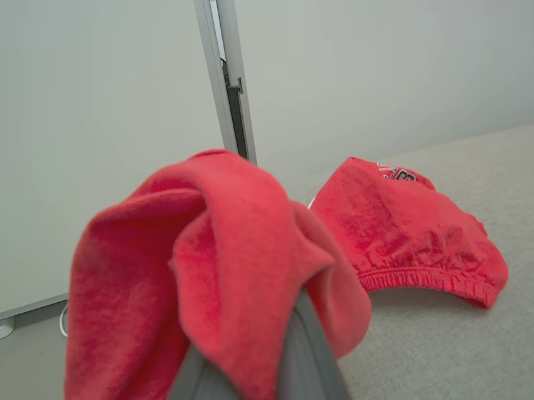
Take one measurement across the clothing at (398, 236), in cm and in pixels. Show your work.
Real size ~ 17.8 cm
Opposite edges: (329, 179), (486, 308)
Size in the image = sqrt((486 - 329)**2 + (308 - 179)**2) = 203 px
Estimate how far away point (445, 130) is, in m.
0.917
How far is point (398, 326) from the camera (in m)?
0.249
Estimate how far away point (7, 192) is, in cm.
63.9
